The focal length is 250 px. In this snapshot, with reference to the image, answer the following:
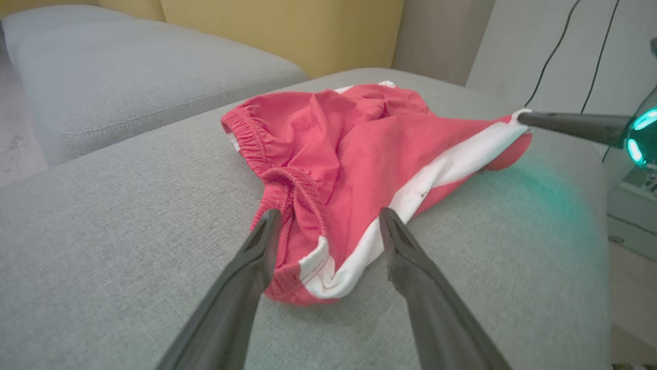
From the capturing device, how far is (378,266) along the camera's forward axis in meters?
0.163

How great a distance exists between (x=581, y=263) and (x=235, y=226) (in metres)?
0.269

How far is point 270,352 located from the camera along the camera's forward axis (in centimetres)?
12.4

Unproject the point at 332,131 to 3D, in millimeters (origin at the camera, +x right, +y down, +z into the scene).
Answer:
(4, -56, 216)

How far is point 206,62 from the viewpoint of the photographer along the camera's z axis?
0.547m

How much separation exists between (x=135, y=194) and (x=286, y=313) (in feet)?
0.523

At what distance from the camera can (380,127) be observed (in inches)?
8.20

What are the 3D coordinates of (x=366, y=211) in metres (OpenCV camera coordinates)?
(0.024, 0.010, 0.159)

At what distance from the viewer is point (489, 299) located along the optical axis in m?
0.157

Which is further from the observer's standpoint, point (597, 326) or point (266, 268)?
point (597, 326)

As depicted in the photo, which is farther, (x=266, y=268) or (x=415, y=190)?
(x=415, y=190)

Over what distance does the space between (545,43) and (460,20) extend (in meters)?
0.308

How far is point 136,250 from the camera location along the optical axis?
15.9 cm

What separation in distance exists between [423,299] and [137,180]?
24.3 centimetres

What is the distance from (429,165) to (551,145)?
0.786 ft

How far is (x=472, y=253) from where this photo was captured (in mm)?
180

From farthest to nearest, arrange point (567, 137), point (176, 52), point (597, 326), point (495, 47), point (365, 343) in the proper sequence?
point (495, 47) > point (176, 52) > point (567, 137) > point (597, 326) > point (365, 343)

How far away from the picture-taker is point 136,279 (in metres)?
0.144

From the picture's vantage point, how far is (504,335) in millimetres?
143

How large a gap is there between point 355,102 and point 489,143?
0.131 m

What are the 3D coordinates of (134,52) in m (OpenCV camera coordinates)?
(-0.462, -0.344, 0.576)

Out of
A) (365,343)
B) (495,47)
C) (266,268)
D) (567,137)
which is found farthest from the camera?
(495,47)

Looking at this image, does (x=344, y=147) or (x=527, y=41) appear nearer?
(x=344, y=147)
